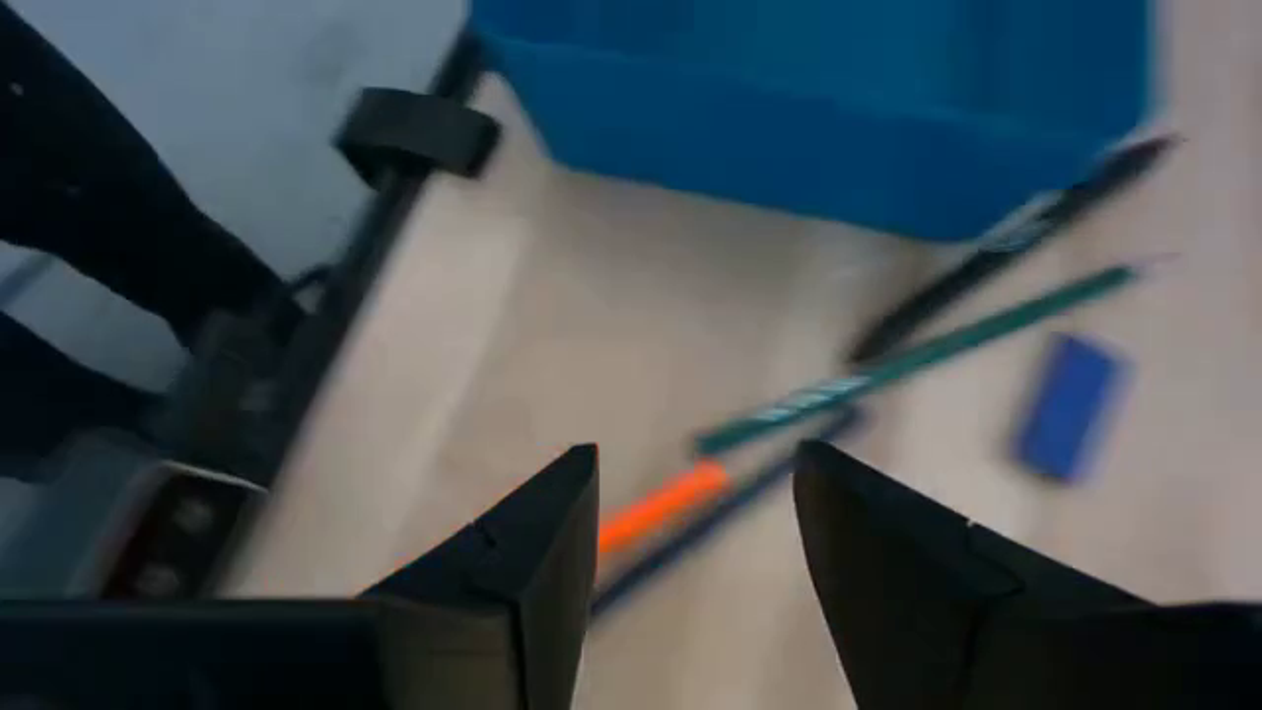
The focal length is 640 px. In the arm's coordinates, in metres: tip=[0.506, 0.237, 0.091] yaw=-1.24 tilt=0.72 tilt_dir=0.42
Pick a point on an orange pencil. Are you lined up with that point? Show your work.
Orange pencil: at (661, 507)
Where the gripper would land if lowered straight down: (691, 525)
Gap right in the picture ~ -0.009 m
Gap up in the picture ~ 0.005 m
Picture right, in the arm's axes = (cos(yaw), sin(yaw)) = (cos(-1.24), sin(-1.24)) = (0.325, -0.946)
Picture up, in the arm's axes = (-sin(yaw), cos(yaw)) = (0.946, 0.325)
Move = gap right * picture right + gap up * picture up = -0.009 * (0.325, -0.946) + 0.005 * (0.946, 0.325) = (0.002, 0.010) m
Goal = tip + move = (0.506, 0.237) + (0.002, 0.010) = (0.508, 0.247) m
Length of the move = sqrt(0.002**2 + 0.010**2) = 0.010 m
Lined up (within 0.02 m)? 0.010 < 0.02, so yes
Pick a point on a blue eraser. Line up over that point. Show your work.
Blue eraser: at (1067, 403)
Where the gripper would land if lowered straight down: (691, 525)
Gap right in the picture ~ 0.117 m
Gap up in the picture ~ 0.036 m
Picture right, in the arm's axes = (cos(yaw), sin(yaw)) = (cos(-1.24), sin(-1.24)) = (0.325, -0.946)
Picture up, in the arm's axes = (-sin(yaw), cos(yaw)) = (0.946, 0.325)
Move = gap right * picture right + gap up * picture up = 0.117 * (0.325, -0.946) + 0.036 * (0.946, 0.325) = (0.072, -0.099) m
Goal = tip + move = (0.506, 0.237) + (0.072, -0.099) = (0.578, 0.138) m
Length of the move = sqrt(0.072**2 + (-0.099)**2) = 0.122 m
Lined up before the move (within 0.02 m)? 0.122 >= 0.02, so no
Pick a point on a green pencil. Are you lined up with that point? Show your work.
Green pencil: at (927, 355)
Where the gripper would land if lowered straight down: (691, 525)
Gap right in the picture ~ 0.079 m
Gap up in the picture ~ 0.053 m
Picture right, in the arm's axes = (cos(yaw), sin(yaw)) = (cos(-1.24), sin(-1.24)) = (0.325, -0.946)
Picture up, in the arm's axes = (-sin(yaw), cos(yaw)) = (0.946, 0.325)
Move = gap right * picture right + gap up * picture up = 0.079 * (0.325, -0.946) + 0.053 * (0.946, 0.325) = (0.076, -0.058) m
Goal = tip + move = (0.506, 0.237) + (0.076, -0.058) = (0.582, 0.179) m
Length of the move = sqrt(0.076**2 + (-0.058)**2) = 0.096 m
Lined up (within 0.02 m)? 0.096 >= 0.02, so no
